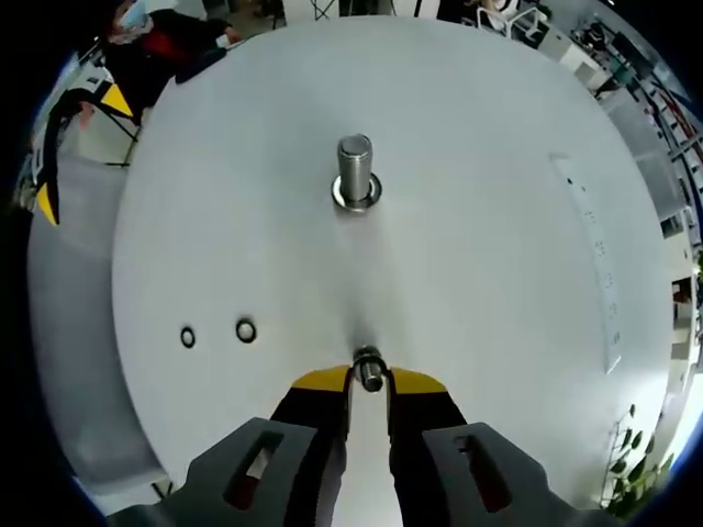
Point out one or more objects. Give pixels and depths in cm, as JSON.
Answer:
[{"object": "small bolt", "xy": [369, 368], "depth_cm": 12.6}]

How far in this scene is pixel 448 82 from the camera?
0.682ft

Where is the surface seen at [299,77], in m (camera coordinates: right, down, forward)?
(-0.074, -0.235, 0.207)

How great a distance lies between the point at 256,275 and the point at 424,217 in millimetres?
135

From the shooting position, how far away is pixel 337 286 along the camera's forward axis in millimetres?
162

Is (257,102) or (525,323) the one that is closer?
(525,323)

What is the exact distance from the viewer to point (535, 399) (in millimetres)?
144

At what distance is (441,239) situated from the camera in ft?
0.555

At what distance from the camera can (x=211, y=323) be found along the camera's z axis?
156 mm

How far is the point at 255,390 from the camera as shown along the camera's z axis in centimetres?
14.7

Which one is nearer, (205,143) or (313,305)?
(313,305)

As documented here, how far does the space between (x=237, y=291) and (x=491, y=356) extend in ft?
0.665

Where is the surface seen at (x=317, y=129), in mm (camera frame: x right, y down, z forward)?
(-39, -132, 188)

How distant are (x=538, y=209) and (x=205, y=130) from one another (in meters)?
0.373

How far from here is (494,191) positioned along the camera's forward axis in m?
0.178

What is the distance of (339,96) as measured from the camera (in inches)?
7.80

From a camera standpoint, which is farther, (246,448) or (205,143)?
(205,143)

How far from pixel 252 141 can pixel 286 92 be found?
80mm
